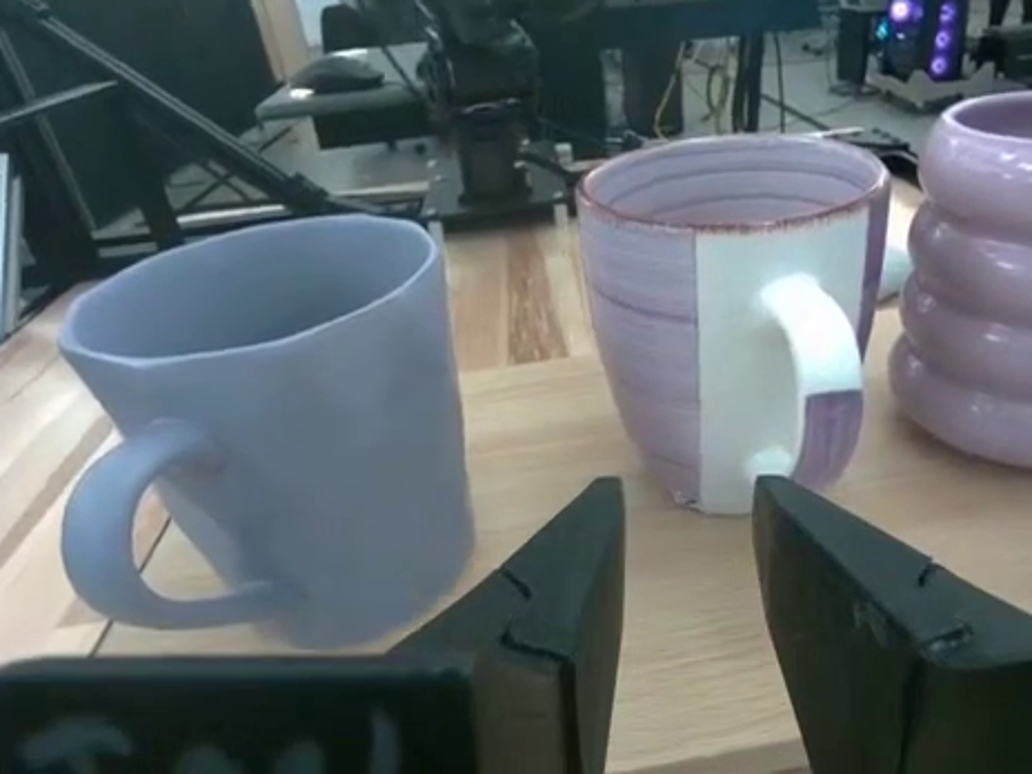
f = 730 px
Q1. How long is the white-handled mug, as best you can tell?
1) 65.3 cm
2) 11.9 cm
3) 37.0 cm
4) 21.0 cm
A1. 2

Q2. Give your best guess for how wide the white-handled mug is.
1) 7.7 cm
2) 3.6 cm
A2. 1

